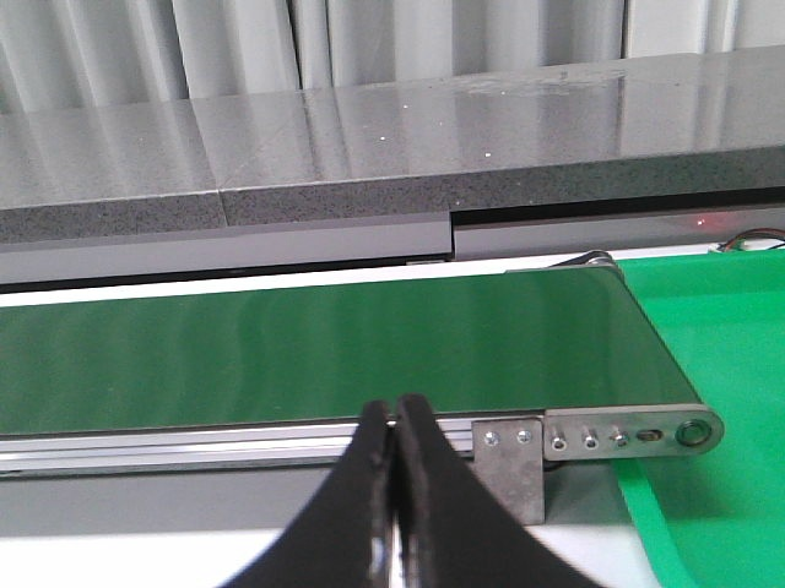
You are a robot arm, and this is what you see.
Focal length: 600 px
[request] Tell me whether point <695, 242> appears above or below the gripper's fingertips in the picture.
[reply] above
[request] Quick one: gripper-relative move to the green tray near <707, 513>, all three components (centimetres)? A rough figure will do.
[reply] 16 cm to the right, 15 cm down and 15 cm forward
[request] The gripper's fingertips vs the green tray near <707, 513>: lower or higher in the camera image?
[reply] higher
